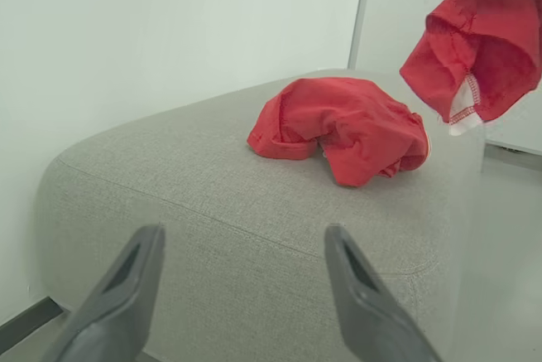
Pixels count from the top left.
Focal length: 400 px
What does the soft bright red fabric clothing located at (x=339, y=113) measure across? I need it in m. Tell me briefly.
0.109 m or so.
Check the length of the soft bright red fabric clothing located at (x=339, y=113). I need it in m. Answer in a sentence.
It measures roughly 0.206 m.
